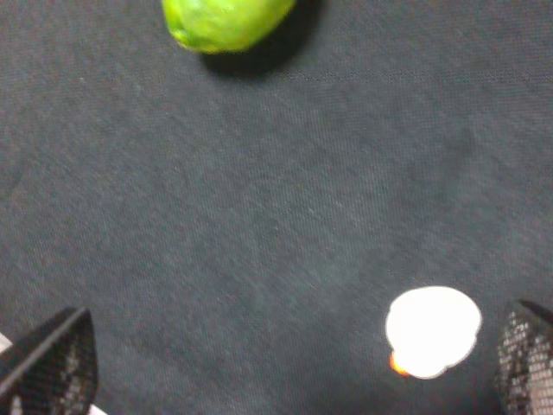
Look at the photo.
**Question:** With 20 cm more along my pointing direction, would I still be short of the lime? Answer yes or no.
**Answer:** no

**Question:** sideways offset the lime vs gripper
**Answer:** Estimate: 3.5 cm left.

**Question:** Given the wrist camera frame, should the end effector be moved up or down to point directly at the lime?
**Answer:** Head up to aim at the lime.

